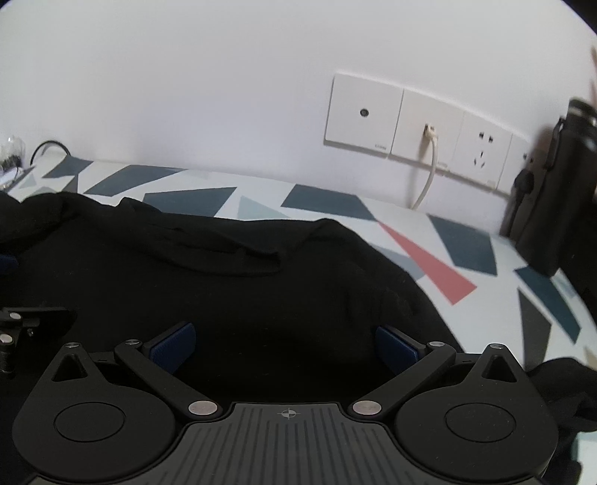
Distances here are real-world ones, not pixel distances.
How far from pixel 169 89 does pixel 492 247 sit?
0.444 meters

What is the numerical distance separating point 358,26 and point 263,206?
231mm

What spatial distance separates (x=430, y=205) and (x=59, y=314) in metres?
0.378

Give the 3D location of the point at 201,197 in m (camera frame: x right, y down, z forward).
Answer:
(-0.085, -0.064, 0.270)

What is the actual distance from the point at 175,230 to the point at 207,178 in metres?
0.139

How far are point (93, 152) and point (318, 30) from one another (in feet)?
1.254

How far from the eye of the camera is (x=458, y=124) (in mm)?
248

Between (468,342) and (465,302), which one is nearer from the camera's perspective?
(468,342)

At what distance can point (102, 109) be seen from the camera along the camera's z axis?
0.311 metres

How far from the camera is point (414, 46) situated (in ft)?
0.698

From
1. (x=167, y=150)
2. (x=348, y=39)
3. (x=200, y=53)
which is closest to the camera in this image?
(x=348, y=39)

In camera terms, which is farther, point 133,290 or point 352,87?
point 352,87

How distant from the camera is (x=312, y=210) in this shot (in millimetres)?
271

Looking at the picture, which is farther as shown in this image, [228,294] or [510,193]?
[510,193]

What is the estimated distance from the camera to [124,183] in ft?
0.940

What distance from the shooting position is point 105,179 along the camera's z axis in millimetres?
298

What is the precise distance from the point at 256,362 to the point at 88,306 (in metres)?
0.106

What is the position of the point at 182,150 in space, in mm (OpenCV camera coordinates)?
(-137, -147, 334)

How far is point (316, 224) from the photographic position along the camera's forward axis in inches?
8.14

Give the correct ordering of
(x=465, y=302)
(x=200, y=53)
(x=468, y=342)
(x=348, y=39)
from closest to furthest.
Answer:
(x=468, y=342), (x=465, y=302), (x=348, y=39), (x=200, y=53)

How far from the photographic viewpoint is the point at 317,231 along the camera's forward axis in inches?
7.97

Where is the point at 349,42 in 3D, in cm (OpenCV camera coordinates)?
(7.0, -23.6, 22.8)

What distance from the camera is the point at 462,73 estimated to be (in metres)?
0.214
